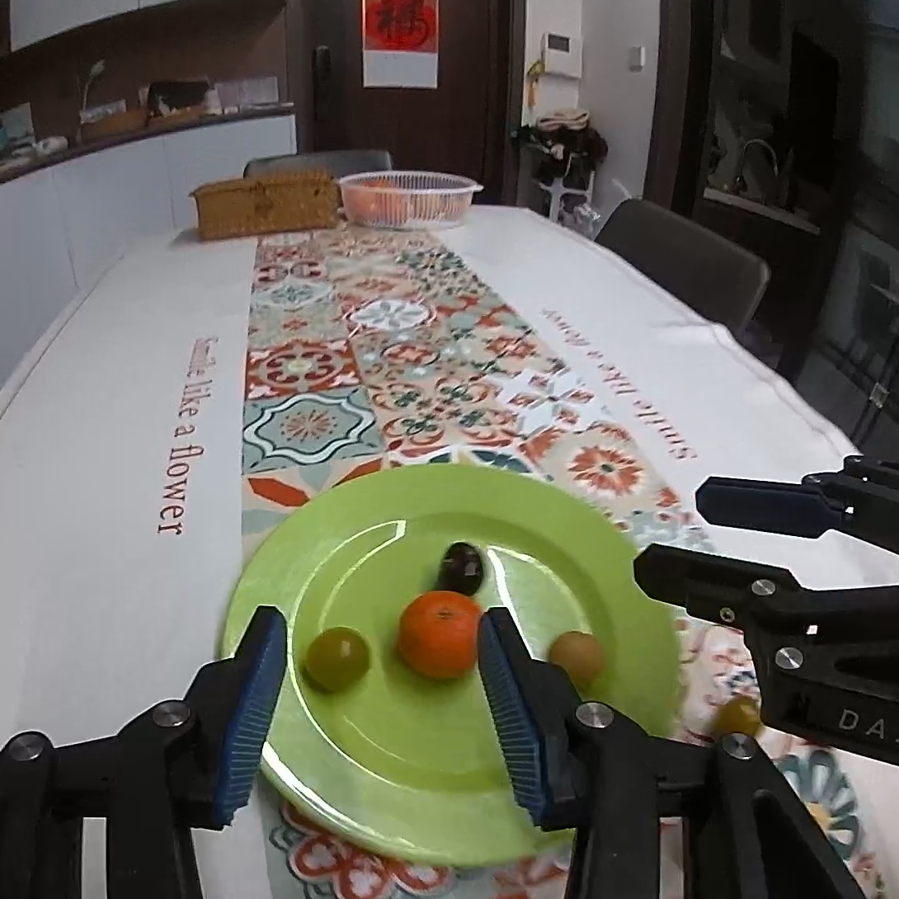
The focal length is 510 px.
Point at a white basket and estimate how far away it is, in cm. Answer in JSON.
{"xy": [380, 200], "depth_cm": 78.8}
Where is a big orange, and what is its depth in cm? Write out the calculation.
Position in the image: (440, 623)
Edges: (433, 678), (443, 591)
Span in pixels = sqrt((443 - 433)^2 + (678 - 591)^2) = 88 px
Actual span ≈ 3.9 cm
Depth = focal length * actual span / span in pixels = 510 * 3.9 / 88 = 22.6 cm
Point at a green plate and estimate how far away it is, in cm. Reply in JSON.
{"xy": [394, 761], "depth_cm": 19.1}
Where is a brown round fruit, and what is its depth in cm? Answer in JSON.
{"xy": [577, 653], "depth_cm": 20.4}
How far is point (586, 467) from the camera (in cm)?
33.8
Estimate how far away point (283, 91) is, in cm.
146.3
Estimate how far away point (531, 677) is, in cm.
8.7
